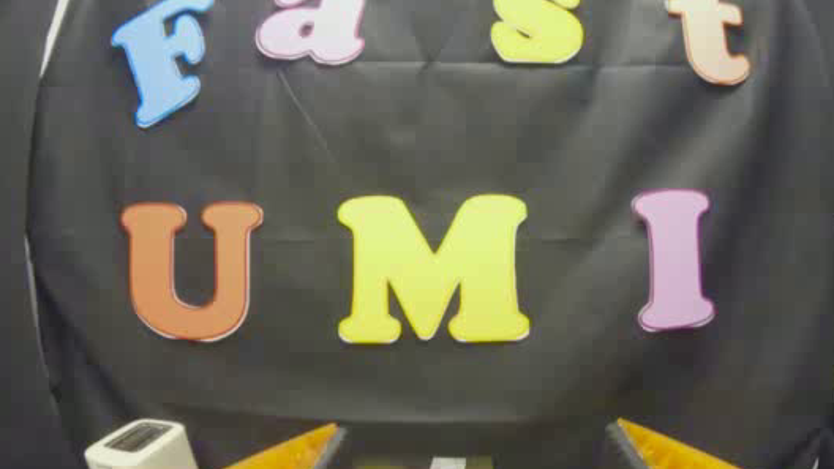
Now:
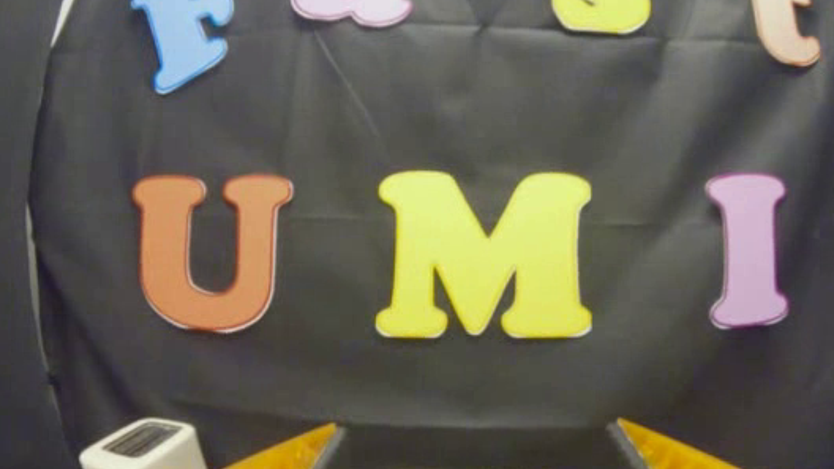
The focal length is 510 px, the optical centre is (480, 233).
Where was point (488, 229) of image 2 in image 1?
[435, 247]
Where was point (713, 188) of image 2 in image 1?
[639, 204]
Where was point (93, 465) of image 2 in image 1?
[96, 459]
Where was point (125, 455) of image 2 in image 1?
[124, 450]
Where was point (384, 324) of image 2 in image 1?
[346, 332]
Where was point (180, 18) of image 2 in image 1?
[157, 56]
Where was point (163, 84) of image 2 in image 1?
[144, 118]
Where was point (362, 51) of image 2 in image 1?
[320, 86]
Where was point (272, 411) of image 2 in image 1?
[252, 410]
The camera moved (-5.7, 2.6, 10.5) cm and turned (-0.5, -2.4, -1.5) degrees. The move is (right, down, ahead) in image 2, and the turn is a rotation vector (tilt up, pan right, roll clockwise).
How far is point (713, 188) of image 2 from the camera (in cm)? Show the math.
In image 1: (639, 204)
Lens distortion: too large to triangulate
Depth by eye: about 78.4 cm
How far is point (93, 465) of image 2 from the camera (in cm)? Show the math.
In image 1: (96, 459)
Lens distortion: too large to triangulate
Depth by eye: about 48.0 cm
